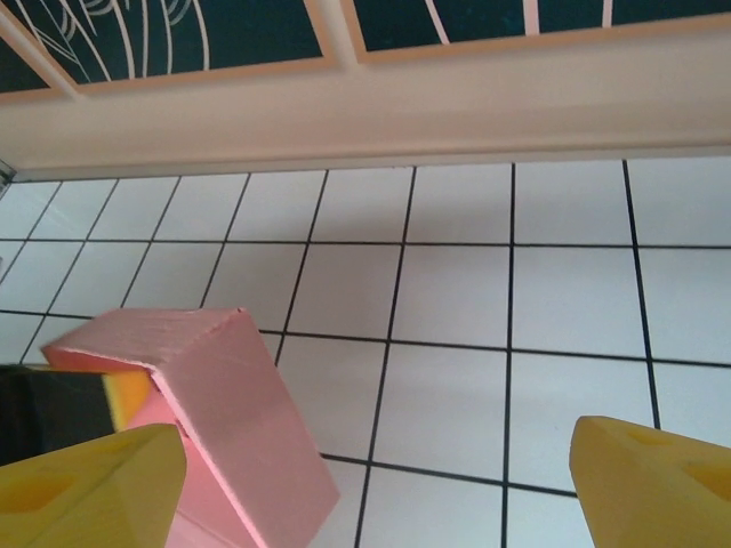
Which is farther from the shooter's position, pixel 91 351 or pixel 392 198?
pixel 392 198

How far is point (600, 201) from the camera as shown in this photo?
0.41 meters

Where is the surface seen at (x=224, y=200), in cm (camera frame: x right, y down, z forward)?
(-16.4, -9.2, 52.6)

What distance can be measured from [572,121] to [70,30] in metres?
0.51

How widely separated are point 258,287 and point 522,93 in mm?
312

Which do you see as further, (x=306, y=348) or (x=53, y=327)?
(x=53, y=327)

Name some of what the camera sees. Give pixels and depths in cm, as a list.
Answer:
- low beige wall (377,109): 46.1 cm
- raised box (217,400): 16.3 cm

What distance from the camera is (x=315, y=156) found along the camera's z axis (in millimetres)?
522

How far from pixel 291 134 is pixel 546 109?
0.27m

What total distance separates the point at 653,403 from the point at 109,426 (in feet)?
1.15

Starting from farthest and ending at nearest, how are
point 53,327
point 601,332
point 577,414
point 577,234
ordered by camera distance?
point 53,327, point 577,234, point 601,332, point 577,414

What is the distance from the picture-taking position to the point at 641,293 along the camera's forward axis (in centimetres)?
35.8

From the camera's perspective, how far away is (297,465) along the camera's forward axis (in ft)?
0.62

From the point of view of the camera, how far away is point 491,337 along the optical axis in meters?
0.37

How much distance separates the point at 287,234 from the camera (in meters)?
0.48

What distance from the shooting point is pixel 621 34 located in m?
0.36

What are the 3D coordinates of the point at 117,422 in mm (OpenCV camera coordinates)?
(-135, 78, 243)

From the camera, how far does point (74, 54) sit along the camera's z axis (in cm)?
47.7
